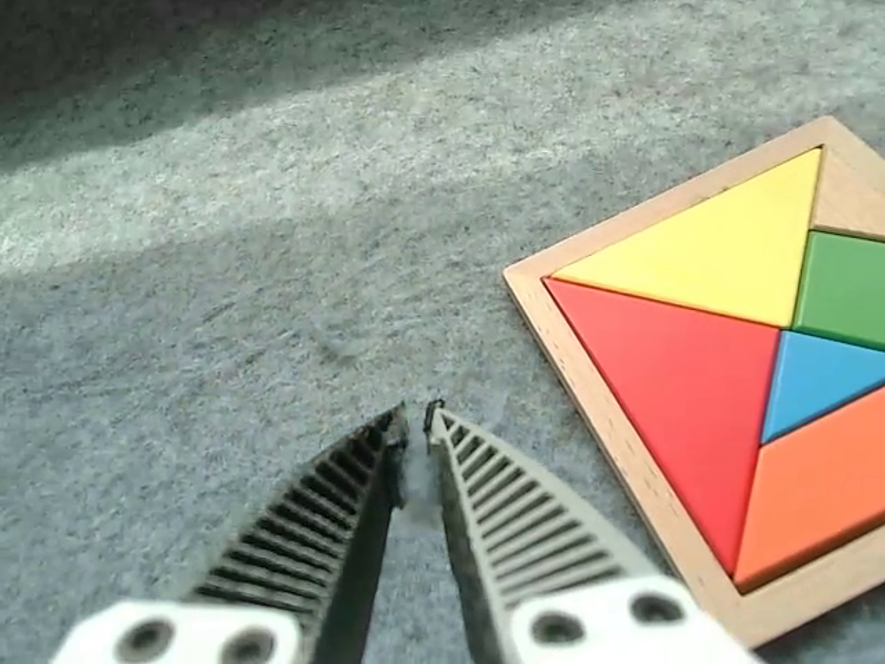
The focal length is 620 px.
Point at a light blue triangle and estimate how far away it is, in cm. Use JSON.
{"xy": [822, 374], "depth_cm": 16.3}
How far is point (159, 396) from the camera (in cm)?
21.3
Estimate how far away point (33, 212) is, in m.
0.276
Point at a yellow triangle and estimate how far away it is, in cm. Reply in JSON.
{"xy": [726, 256], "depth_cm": 18.6}
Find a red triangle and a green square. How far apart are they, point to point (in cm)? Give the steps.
Red triangle: at (686, 372), depth ≈ 17.1 cm
Green square: at (840, 305), depth ≈ 17.1 cm
Difference in the image plane ≈ 4.6 cm
Depth difference = 17.1 − 17.1 = 0.0 cm
Distance = √(difference in the image plane² + depth difference²) = √(4.6² + 0.0²) = 4.6 cm
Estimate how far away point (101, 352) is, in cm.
22.8
